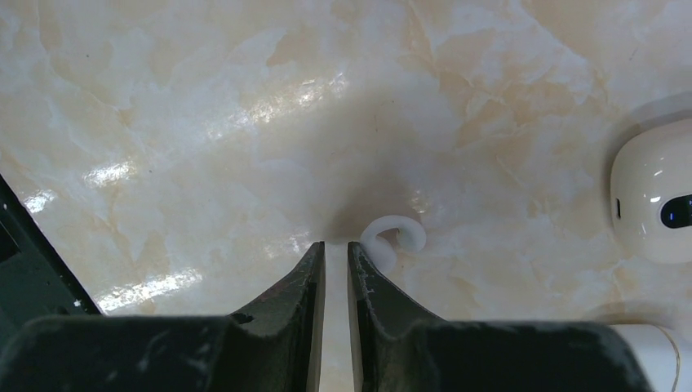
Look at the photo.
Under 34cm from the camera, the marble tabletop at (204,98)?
Yes.
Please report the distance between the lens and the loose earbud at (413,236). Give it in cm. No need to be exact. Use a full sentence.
Seen from the camera, the loose earbud at (413,236) lies at a depth of 15cm.
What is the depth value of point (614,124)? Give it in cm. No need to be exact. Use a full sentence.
Point (614,124) is at a depth of 13cm.
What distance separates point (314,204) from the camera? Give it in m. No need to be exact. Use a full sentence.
The camera is separated from point (314,204) by 0.15m.
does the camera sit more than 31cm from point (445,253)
No.
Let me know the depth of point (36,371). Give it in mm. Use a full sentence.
Point (36,371) appears at a camera distance of 30mm.
